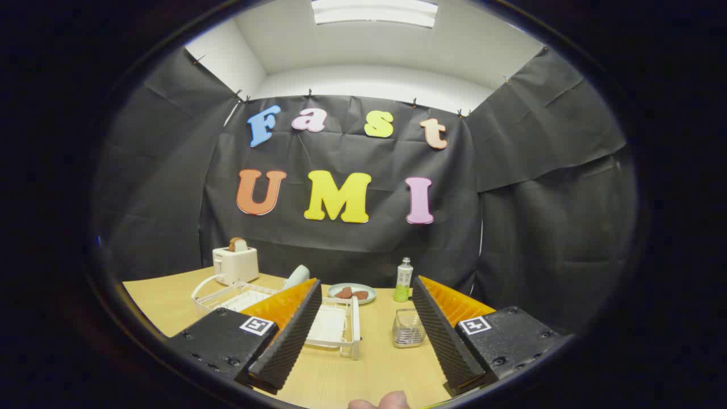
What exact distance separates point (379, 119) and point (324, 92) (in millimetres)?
525

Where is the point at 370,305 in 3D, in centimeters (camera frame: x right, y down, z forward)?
(0.7, 41.9, 59.6)

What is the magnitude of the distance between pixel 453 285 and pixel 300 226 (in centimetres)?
99.7

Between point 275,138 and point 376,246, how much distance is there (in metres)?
0.990

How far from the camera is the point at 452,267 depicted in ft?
3.210

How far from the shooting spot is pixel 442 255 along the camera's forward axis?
995mm

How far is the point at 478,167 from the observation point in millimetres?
1065

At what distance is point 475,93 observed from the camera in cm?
118.8

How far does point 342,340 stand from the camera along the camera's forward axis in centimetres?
34.1

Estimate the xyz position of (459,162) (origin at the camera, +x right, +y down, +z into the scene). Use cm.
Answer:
(61.8, -36.4, 110.8)

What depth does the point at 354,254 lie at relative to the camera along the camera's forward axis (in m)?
0.947

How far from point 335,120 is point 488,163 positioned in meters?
1.053

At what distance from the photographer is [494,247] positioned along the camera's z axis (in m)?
0.846

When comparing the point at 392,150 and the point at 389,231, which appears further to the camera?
the point at 392,150

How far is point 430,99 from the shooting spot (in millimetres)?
1230

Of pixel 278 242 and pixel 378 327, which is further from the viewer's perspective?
pixel 278 242

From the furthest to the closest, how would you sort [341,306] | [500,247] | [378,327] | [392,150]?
[392,150] > [500,247] > [341,306] > [378,327]
